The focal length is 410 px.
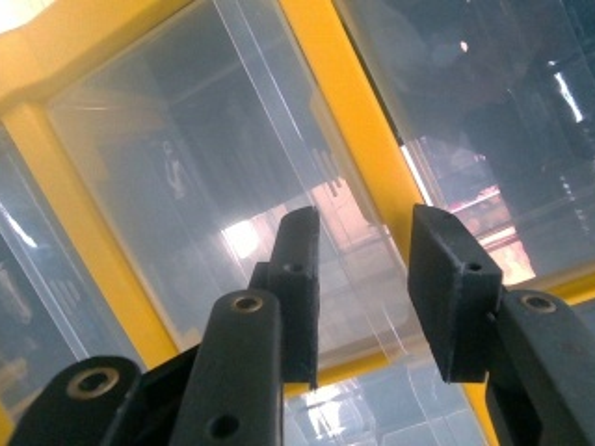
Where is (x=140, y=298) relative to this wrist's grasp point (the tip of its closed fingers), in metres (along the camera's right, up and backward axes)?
(-0.062, -0.015, -0.008)

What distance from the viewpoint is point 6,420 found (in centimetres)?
17.2

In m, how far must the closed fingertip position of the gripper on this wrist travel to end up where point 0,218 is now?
0.100

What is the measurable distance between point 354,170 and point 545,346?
0.050 m

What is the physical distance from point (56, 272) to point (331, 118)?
9.1cm

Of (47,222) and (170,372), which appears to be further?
(47,222)

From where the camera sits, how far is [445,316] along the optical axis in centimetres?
7.5

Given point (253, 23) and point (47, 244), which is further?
point (47, 244)

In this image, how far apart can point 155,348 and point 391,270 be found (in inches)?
2.93

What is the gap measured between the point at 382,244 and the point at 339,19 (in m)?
0.054

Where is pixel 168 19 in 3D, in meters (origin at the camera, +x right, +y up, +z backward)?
(-0.031, 0.050, -0.101)

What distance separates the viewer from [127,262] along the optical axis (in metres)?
0.121

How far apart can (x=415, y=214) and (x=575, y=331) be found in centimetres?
3.7

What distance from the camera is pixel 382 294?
0.310 feet

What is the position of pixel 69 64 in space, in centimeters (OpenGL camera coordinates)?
(-6.6, 4.6, -12.3)

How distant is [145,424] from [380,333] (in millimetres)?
54

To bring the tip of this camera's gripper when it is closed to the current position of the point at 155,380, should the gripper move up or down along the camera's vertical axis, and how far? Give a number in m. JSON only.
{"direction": "down", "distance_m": 0.019}

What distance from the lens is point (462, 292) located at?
71 millimetres

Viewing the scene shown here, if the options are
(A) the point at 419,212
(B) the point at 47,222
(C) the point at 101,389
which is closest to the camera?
(C) the point at 101,389

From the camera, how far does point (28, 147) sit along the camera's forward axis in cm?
11.3

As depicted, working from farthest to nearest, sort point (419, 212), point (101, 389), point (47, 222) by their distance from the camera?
point (47, 222)
point (419, 212)
point (101, 389)

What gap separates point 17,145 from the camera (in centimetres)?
11.4

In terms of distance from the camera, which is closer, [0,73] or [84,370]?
[84,370]

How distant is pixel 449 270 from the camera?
7.4 centimetres

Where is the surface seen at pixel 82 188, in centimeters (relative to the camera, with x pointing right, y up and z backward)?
(-5.9, 1.0, -11.7)

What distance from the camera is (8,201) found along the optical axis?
11.9 cm

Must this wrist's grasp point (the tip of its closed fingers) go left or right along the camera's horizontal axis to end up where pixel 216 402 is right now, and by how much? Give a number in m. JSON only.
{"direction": "left", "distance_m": 0.028}
